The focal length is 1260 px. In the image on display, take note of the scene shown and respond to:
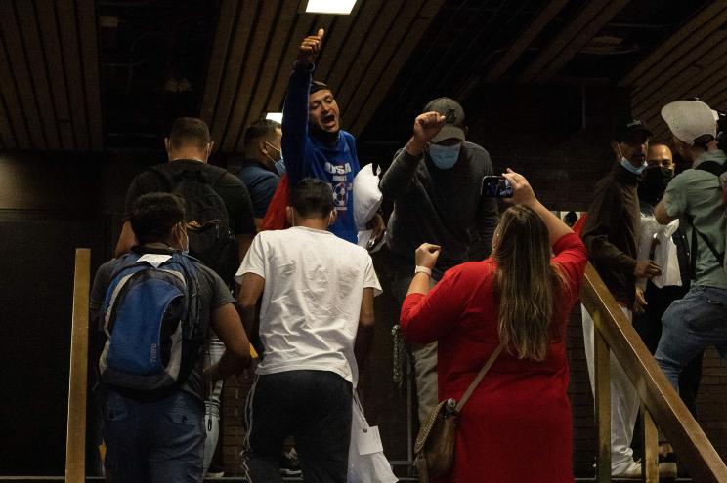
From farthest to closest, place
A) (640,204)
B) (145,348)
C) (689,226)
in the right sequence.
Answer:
(640,204)
(689,226)
(145,348)

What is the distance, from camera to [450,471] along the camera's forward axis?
13.7 feet

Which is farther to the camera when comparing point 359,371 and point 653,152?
point 653,152

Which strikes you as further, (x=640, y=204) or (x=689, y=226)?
(x=640, y=204)

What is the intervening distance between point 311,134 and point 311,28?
341 cm

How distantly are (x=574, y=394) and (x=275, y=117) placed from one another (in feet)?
11.2

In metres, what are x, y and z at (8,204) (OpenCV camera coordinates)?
(-3.37, -0.35, 11.92)

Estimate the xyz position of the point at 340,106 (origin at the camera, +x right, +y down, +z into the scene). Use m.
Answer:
(-0.20, -1.16, 10.77)

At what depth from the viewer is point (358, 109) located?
10.8m

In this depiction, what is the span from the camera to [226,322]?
4441 mm

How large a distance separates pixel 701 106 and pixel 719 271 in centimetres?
86

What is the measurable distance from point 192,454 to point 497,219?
6.61ft

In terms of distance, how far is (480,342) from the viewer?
4.21 m

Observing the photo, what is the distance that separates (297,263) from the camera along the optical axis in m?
4.70

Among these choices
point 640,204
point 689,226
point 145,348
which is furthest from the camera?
point 640,204

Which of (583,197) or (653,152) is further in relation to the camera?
(583,197)

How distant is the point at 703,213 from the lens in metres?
5.86

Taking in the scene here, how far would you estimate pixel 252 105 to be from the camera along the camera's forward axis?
10430 millimetres

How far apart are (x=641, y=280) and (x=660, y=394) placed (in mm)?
1849

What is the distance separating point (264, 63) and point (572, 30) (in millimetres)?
2290

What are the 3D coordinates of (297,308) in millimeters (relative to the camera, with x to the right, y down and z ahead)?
(-243, 249, 4637)

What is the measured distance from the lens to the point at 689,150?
20.3ft

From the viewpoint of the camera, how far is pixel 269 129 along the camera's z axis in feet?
21.5
